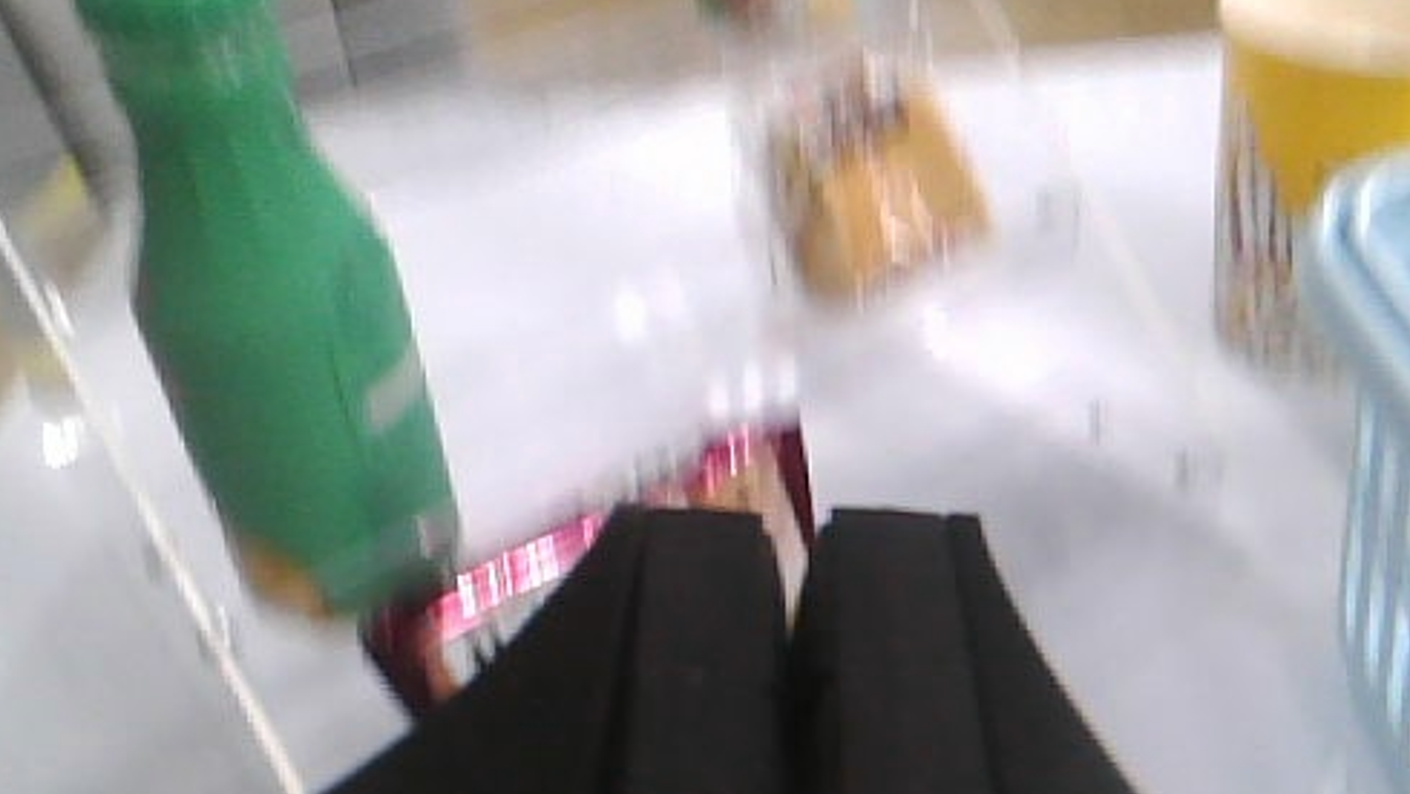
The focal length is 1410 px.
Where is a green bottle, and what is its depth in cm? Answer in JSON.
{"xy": [271, 317], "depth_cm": 34.7}
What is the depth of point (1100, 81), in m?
0.899
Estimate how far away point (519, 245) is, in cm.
78.3
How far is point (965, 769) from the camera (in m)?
0.082
